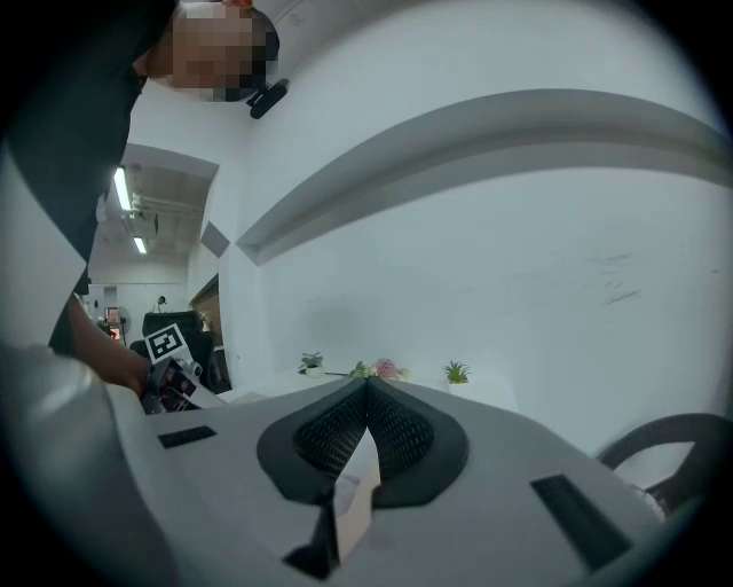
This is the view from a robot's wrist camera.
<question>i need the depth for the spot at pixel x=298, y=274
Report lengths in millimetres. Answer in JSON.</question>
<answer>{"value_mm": 811}</answer>
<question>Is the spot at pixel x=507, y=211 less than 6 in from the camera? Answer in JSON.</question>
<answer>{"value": false}</answer>
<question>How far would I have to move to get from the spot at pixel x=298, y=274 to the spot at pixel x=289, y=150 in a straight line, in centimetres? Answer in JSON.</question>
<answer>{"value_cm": 59.3}</answer>
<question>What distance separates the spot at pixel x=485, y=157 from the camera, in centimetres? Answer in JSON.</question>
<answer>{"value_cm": 37.5}</answer>
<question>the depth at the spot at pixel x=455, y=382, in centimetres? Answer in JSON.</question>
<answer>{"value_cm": 38.3}</answer>
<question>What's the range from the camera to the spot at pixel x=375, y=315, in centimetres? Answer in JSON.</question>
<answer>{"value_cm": 58.2}</answer>
